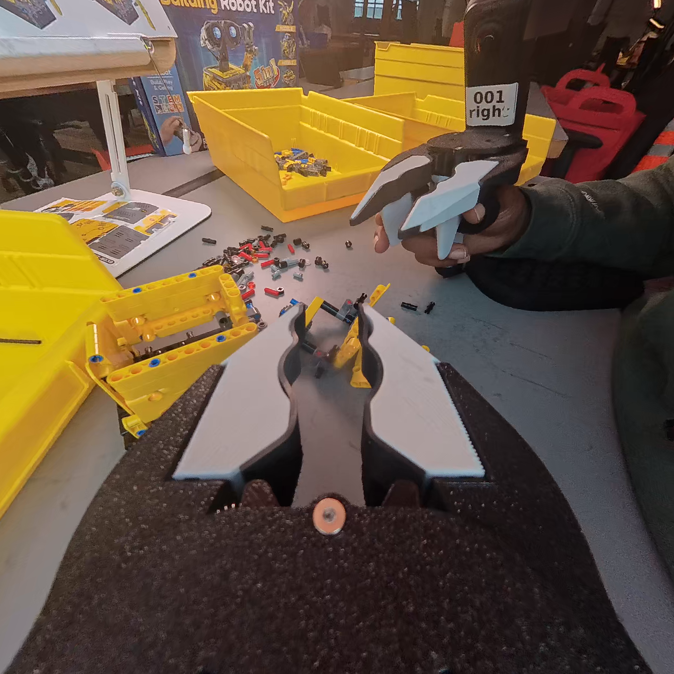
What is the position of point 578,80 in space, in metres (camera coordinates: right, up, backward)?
(0.963, 1.024, -1.129)

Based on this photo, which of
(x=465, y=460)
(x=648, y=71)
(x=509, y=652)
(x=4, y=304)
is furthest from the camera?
(x=648, y=71)

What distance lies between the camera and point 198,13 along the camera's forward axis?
45.6cm

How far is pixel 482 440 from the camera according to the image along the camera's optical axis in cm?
7.1

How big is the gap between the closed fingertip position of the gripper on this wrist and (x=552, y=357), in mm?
215

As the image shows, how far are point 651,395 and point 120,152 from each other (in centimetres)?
57.2

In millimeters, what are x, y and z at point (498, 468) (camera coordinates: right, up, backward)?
(37, -30, -65)

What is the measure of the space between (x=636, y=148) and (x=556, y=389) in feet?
3.848

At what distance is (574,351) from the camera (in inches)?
10.08

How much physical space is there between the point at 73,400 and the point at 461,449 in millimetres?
212

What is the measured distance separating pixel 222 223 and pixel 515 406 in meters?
0.393

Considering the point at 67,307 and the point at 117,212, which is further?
the point at 117,212

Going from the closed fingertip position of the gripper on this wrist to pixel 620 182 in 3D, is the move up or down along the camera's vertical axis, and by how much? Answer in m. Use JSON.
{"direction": "up", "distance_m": 0.143}

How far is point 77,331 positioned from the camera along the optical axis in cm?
17.7

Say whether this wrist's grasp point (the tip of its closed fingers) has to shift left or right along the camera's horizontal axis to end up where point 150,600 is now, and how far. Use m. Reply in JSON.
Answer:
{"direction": "left", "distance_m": 0.028}

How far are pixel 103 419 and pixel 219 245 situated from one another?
0.744 ft

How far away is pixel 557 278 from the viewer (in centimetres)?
29.4

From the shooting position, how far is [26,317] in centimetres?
21.6

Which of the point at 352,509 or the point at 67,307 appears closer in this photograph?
the point at 352,509

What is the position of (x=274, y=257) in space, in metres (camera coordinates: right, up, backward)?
(-0.074, 0.094, -0.335)

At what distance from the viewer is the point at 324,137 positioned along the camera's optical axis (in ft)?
1.719

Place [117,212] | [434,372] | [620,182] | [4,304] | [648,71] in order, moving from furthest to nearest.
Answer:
[648,71] > [117,212] > [620,182] > [4,304] > [434,372]

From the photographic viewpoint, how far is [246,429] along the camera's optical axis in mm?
73

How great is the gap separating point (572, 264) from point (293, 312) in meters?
0.336

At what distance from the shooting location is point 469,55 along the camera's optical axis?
20.9cm

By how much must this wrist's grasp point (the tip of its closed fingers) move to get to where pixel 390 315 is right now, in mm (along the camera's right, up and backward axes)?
(52, 7, -124)

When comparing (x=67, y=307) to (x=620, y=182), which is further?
(x=620, y=182)
